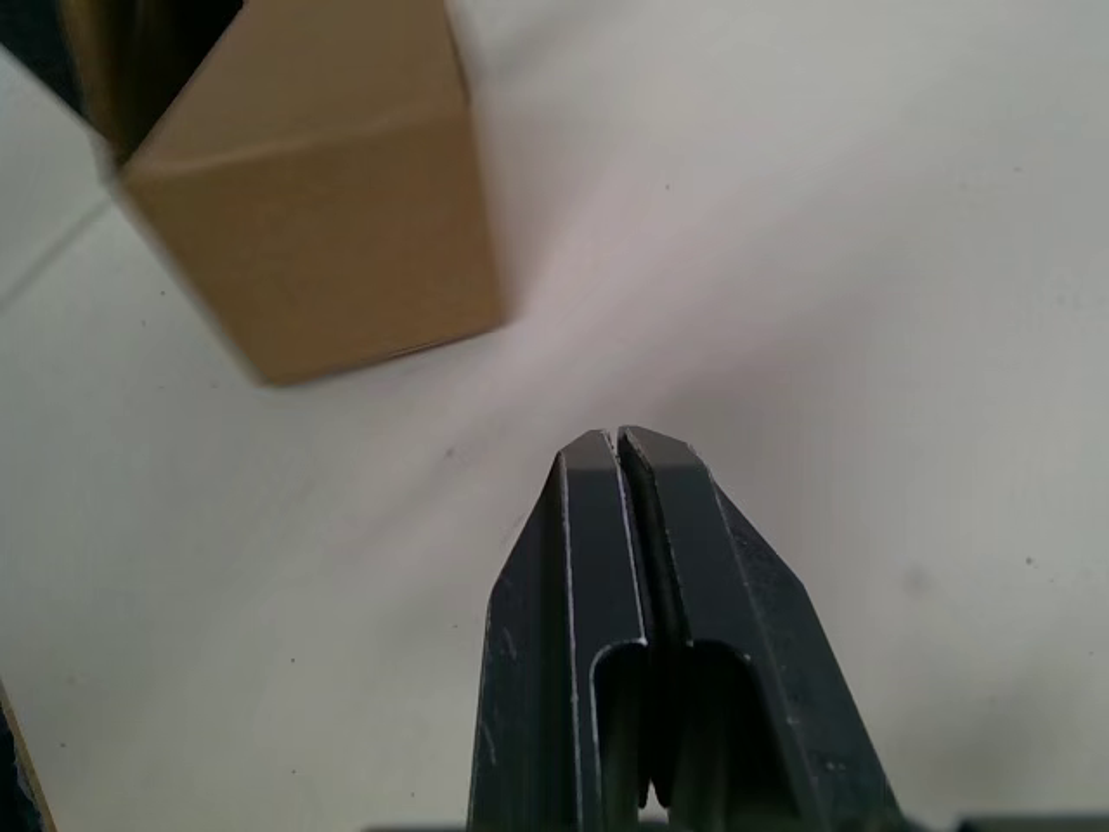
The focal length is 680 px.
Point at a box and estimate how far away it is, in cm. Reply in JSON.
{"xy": [305, 181], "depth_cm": 12.2}
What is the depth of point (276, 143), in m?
0.116
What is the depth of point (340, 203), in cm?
12.8
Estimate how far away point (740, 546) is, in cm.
6.8
